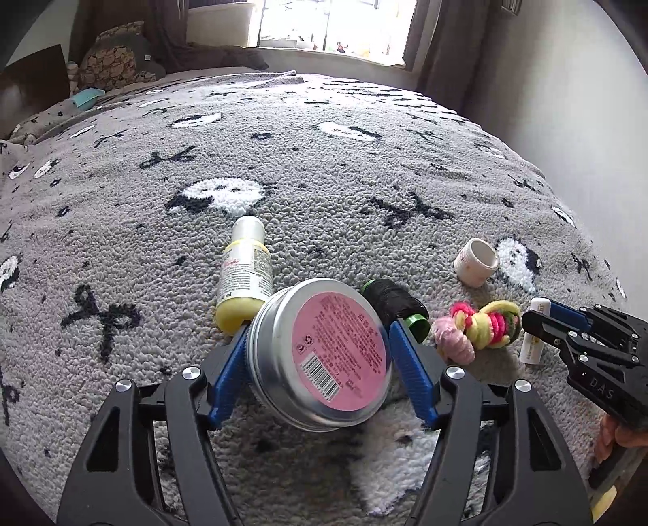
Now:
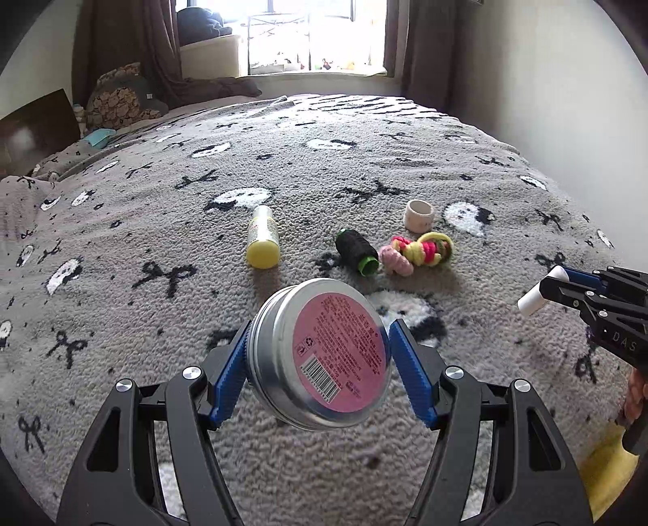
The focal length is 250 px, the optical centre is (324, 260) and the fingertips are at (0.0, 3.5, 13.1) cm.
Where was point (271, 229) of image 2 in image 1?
[263, 272]
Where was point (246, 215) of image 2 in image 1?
[224, 225]
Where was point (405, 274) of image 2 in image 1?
[465, 363]
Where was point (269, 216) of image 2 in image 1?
[258, 240]
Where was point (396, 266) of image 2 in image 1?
[459, 355]
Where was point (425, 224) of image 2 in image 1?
[485, 278]
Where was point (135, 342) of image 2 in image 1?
[66, 423]
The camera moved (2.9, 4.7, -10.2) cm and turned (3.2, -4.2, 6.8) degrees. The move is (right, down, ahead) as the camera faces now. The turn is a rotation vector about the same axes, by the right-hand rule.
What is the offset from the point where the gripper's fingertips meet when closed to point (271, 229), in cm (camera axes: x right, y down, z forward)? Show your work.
Same point in image 1: (263, 272)
Lens distortion: small
With the camera's turn undone = (263, 272) rotated by (-3.2, 4.2, -6.8) degrees = (284, 292)
Parallax in y = 292 − 229 = 63 px
Pixels from centre = 292 − 260 = 32 px
Depth = (focal length × move down − pixels from centre × move ahead) / parallax = (250 × 4.7 − 32 × (-10.2)) / 63 = (1175 − (-326.4)) / 63 = 1501.4 / 63 = 23.8 cm
Right of the camera ≈ -5.2 cm
Down from the camera ≈ -3.1 cm
From the fingertips = (right, down, depth) − fingertips = (-5.2, -3.1, 23.8) − (0.0, 3.5, 13.1) = (-5.2, -6.6, 10.7) cm
If I closed now, would that point be between the fingertips? no
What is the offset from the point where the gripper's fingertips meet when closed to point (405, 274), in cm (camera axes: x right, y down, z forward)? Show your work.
Same point in image 1: (465, 363)
Lens distortion: too large to triangulate
Depth ≈ 21.8 cm
Right of the camera ≈ 7.3 cm
Down from the camera ≈ 1.3 cm
From the fingertips = (right, down, depth) − fingertips = (7.3, 1.3, 21.8) − (0.0, 3.5, 13.1) = (7.3, -2.2, 8.7) cm
If I closed now, would that point be between the fingertips? no
